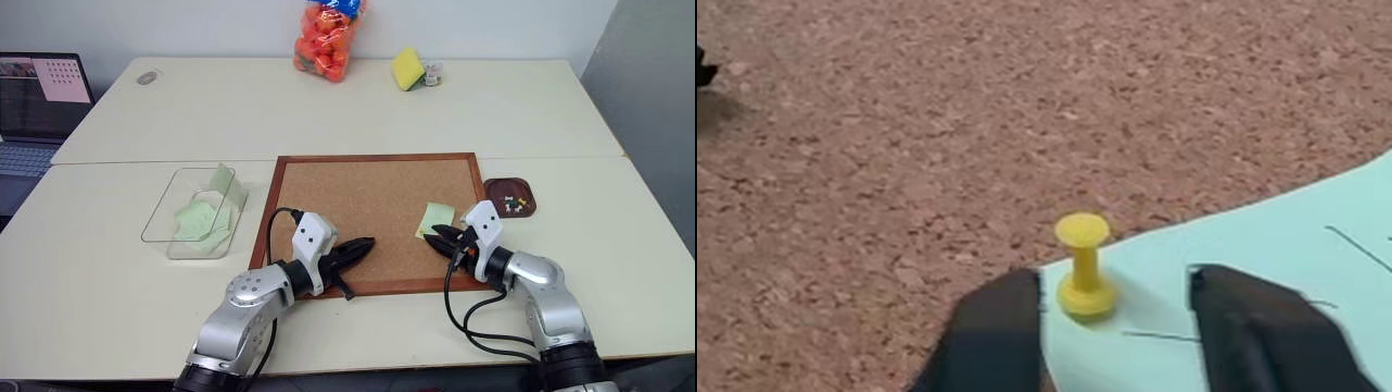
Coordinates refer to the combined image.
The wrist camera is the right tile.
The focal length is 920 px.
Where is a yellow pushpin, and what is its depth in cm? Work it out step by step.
Pixel: (1087, 267)
Edges: (1082, 213), (1089, 320)
Size in the image = √((1089 - 1082)² + (320 - 213)²) = 107 px
True size ≈ 1.4 cm
Depth = focal length · true size / size in the image = 920 · 1.4 / 107 = 12.0 cm
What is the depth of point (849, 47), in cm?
17.2
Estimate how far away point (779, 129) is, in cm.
15.6
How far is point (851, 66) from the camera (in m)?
0.167
